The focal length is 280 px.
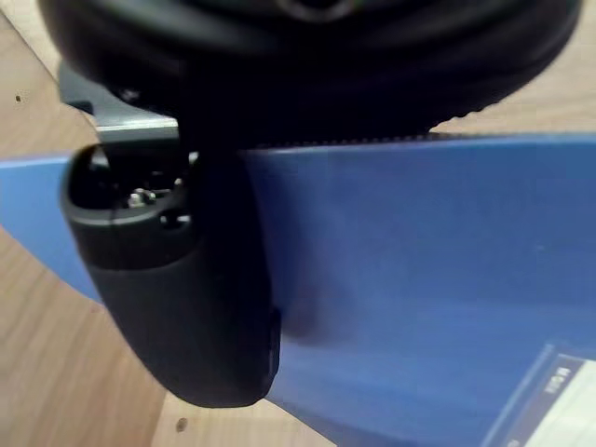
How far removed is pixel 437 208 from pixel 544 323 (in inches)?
1.89

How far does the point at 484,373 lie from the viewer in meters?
0.093

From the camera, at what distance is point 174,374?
0.235ft

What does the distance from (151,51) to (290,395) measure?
13.2cm

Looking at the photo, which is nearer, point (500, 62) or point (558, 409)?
point (500, 62)

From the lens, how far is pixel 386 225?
0.067 metres

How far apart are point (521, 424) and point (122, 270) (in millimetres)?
143

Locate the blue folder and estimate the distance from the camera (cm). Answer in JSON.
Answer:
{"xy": [419, 279], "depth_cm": 7.6}

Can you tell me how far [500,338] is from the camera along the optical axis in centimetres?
8.2

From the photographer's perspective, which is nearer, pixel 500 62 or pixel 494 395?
pixel 500 62

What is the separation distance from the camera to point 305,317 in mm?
94

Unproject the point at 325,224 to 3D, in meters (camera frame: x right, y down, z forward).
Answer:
(0.005, -0.001, 0.069)

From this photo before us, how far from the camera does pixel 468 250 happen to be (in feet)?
0.221

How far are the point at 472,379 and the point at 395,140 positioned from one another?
9.0cm

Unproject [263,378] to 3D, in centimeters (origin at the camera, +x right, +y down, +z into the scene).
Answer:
(-1.2, 4.3, 8.0)

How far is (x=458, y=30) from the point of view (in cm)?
4.0

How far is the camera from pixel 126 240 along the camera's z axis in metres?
0.048

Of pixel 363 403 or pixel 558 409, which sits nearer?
pixel 558 409
